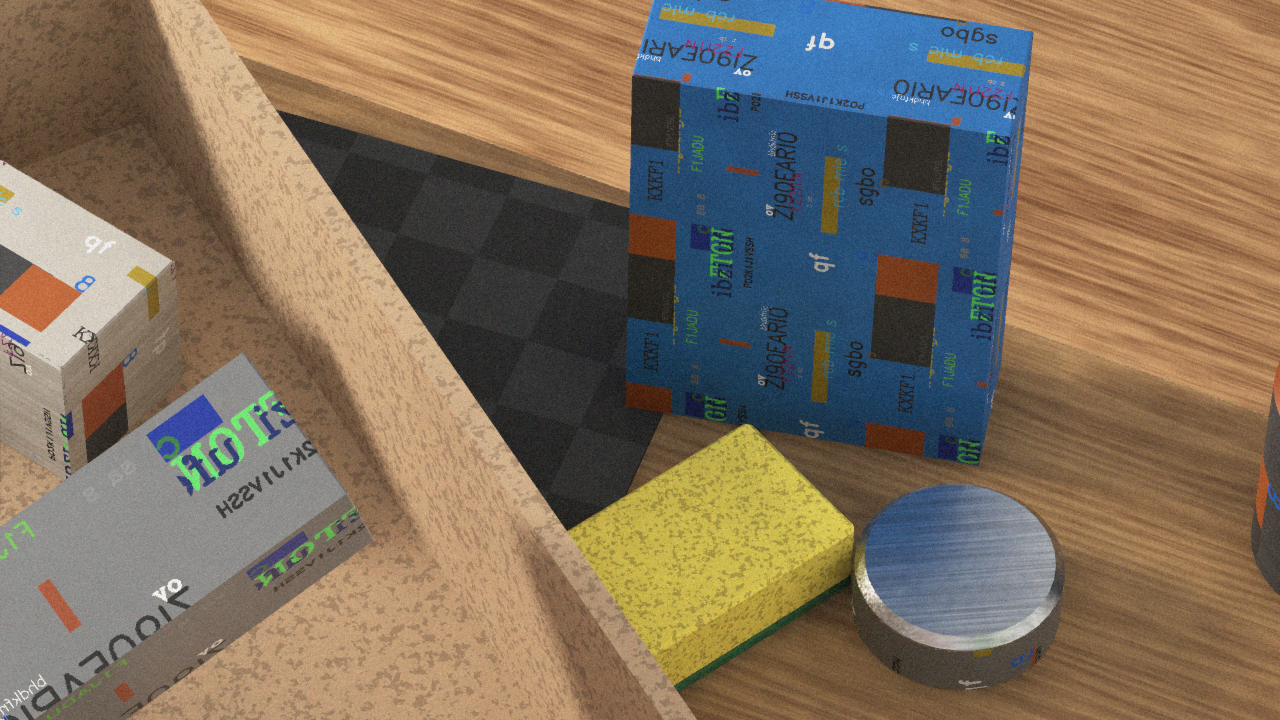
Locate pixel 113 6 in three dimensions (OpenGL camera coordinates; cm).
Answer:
(-22.3, 15.0, -244.9)

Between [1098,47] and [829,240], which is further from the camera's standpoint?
[1098,47]

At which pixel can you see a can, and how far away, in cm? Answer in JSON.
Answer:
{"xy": [957, 586], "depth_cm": 231.8}

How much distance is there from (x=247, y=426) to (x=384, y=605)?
0.206 m

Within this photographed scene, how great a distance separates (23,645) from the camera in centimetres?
214.4

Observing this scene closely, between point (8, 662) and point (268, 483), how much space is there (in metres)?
0.117

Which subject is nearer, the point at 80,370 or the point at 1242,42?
the point at 80,370

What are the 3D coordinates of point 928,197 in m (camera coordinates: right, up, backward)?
(0.114, 0.064, -2.277)

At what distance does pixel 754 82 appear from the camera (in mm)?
2256

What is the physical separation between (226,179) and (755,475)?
26.3cm

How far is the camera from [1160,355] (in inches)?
131.40

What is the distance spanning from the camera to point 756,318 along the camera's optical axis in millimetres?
2355

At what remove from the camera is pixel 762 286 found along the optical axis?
7.674 ft

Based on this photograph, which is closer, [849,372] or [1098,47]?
[849,372]

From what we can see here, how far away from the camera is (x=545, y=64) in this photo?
347.5 centimetres

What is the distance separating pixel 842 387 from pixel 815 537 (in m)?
0.080

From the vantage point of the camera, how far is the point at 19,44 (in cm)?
243.6

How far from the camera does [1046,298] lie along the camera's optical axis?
3.364m
